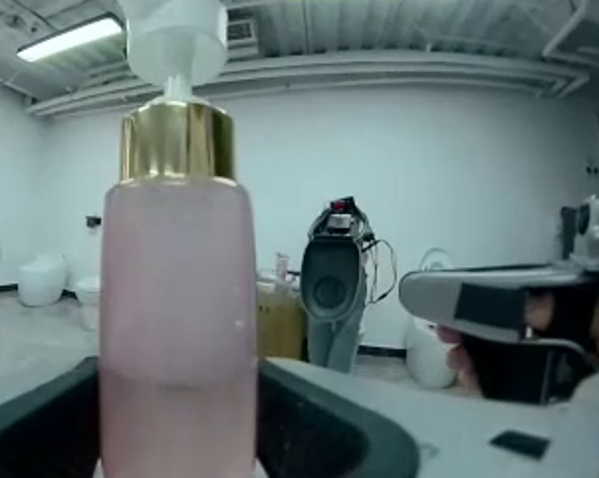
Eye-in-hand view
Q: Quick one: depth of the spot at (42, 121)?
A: 304.3 cm
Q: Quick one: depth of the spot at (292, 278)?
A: 260.9 cm
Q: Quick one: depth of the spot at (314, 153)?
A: 300.3 cm
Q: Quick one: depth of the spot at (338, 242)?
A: 176.0 cm
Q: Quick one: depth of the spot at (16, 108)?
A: 256.4 cm
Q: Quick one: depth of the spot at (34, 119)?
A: 290.4 cm
